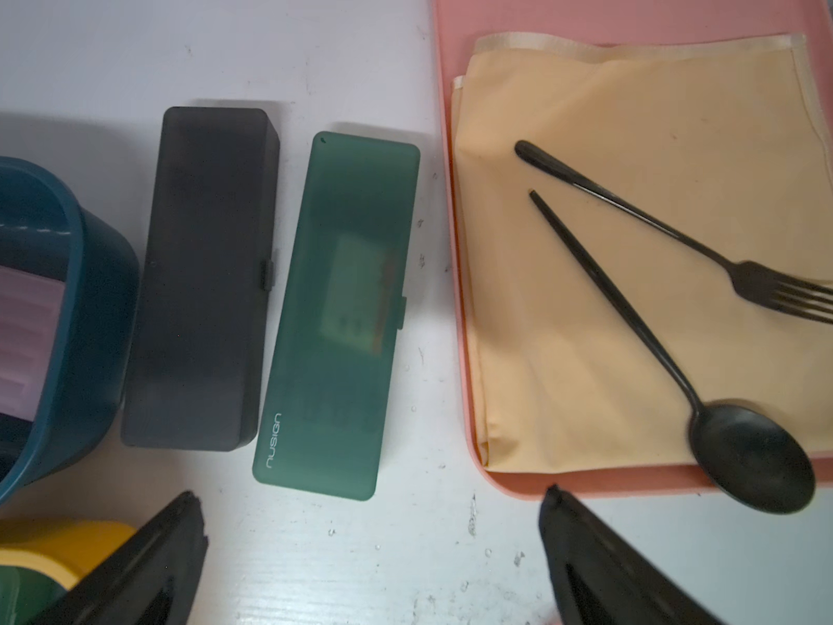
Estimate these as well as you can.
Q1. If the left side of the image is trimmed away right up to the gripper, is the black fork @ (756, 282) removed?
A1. no

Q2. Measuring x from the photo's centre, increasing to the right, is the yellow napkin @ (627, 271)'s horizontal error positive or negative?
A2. positive

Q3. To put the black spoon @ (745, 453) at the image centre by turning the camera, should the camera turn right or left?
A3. right

